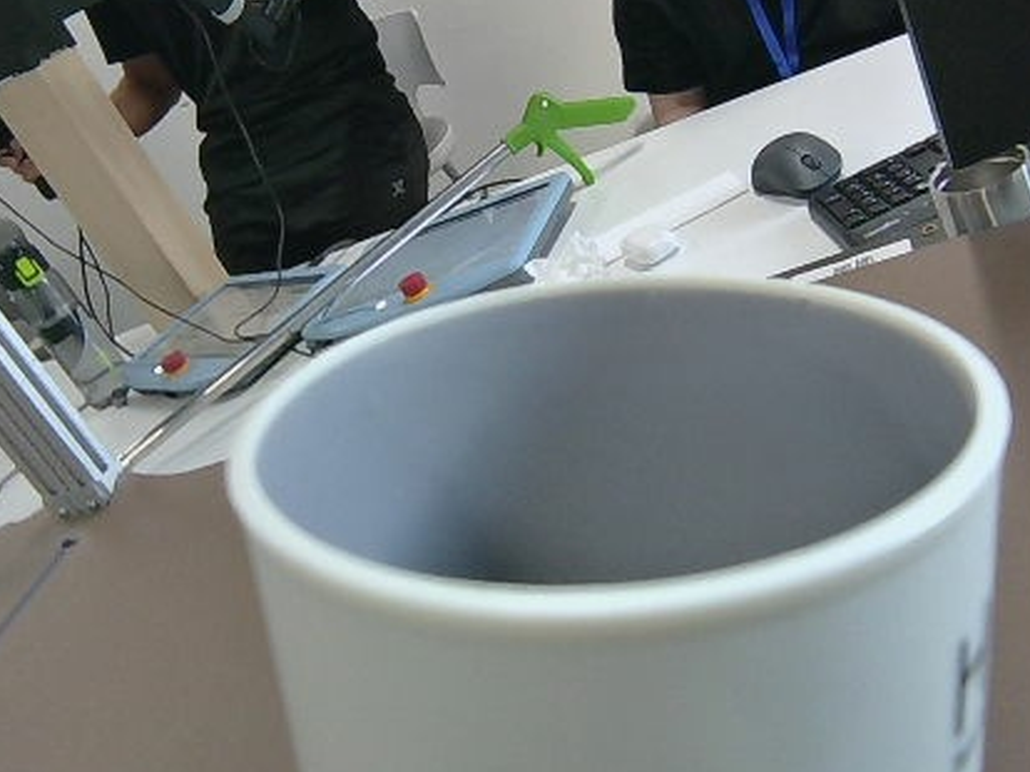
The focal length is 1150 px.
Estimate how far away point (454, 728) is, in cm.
10.1
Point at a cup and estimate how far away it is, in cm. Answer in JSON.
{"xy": [623, 556], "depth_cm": 15.7}
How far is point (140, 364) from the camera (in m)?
1.484
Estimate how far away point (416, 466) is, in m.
0.143
